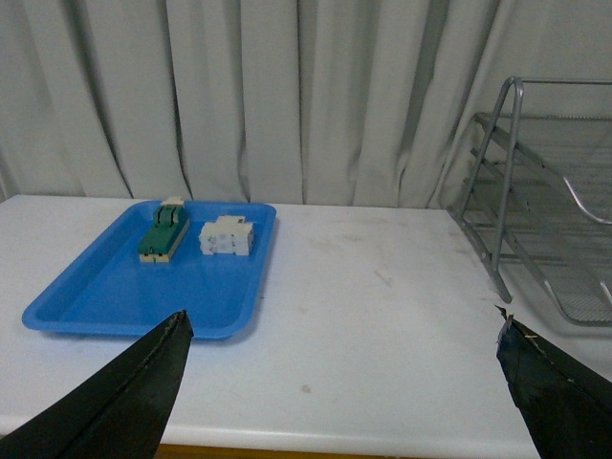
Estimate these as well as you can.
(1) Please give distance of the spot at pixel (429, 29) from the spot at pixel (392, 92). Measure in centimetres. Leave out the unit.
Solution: 10.2
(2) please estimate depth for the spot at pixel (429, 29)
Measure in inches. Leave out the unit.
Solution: 22.4
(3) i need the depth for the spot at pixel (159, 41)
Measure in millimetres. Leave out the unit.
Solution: 585
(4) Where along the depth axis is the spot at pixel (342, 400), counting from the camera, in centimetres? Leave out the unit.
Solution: 37.8
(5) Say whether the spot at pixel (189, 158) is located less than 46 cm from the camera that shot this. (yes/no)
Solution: No
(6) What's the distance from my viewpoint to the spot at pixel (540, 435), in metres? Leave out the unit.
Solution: 0.084
